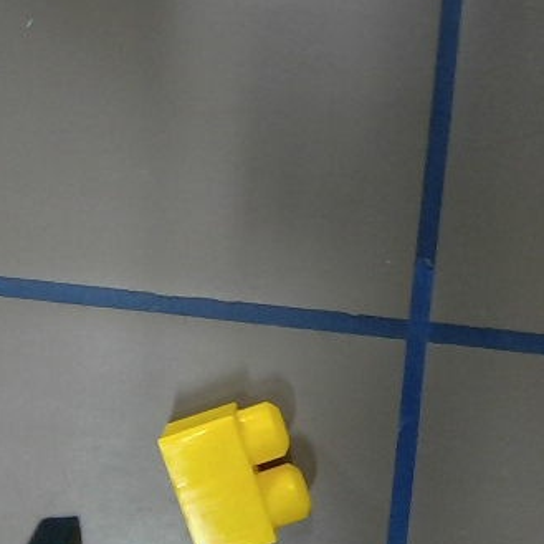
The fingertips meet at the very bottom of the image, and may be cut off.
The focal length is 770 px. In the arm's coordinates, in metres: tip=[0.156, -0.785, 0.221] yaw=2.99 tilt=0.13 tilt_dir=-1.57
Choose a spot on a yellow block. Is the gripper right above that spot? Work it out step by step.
Yellow block: at (233, 501)
Going straight down, the gripper lands at: (301, 375)
Gap right in the picture ~ -0.032 m
Gap up in the picture ~ -0.053 m
Picture right, in the arm's axes = (cos(yaw), sin(yaw)) = (cos(2.99), sin(2.99)) = (-0.989, 0.151)
Picture up, in the arm's axes = (-sin(yaw), cos(yaw)) = (-0.151, -0.989)
Move = gap right * picture right + gap up * picture up = -0.032 * (-0.989, 0.151) + (-0.053) * (-0.151, -0.989) = (0.040, 0.048) m
Target = tip + move = (0.156, -0.785) + (0.040, 0.048) = (0.196, -0.737) m
Length of the move = sqrt(0.040**2 + 0.048**2) = 0.062 m
Lined up (within 0.02 m)? 0.062 >= 0.02, so no
